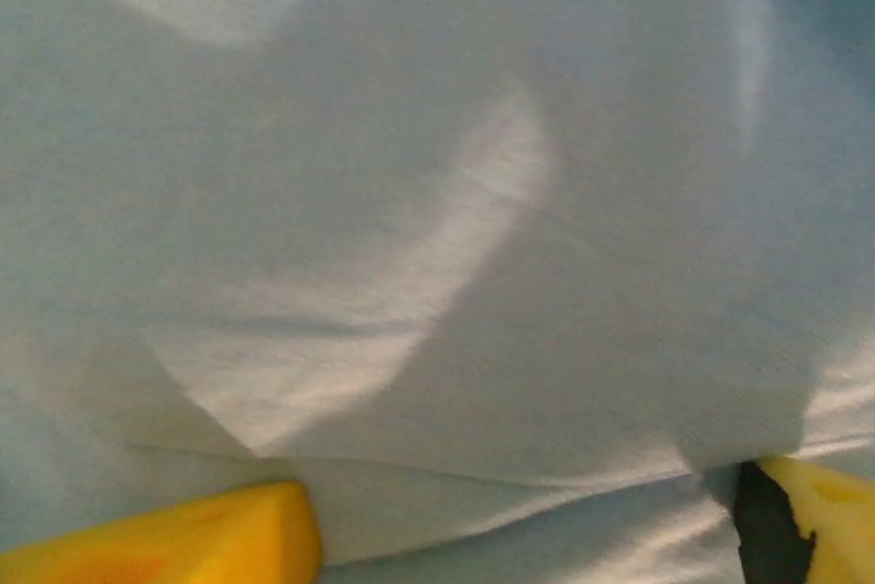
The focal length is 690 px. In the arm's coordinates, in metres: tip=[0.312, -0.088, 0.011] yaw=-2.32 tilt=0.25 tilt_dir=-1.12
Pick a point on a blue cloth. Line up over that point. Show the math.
Blue cloth: at (482, 255)
Spot straight below the gripper: (516, 490)
Error right in the image ≈ -0.004 m
Error up in the image ≈ 0.033 m
Image right, in the arm's axes = (cos(yaw), sin(yaw)) = (cos(-2.32), sin(-2.32)) = (-0.681, -0.732)
Image up, in the arm's axes = (-sin(yaw), cos(yaw)) = (0.732, -0.681)
Move = error right * image right + error up * image up = -0.004 * (-0.681, -0.732) + 0.033 * (0.732, -0.681) = (0.027, -0.020) m
Goal = tip + move = (0.312, -0.088) + (0.027, -0.020) = (0.339, -0.108) m
Length of the move = sqrt(0.027^2 + (-0.020)^2) = 0.034 m
Lined up already (within 0.02 m)? 0.034 >= 0.02, so no
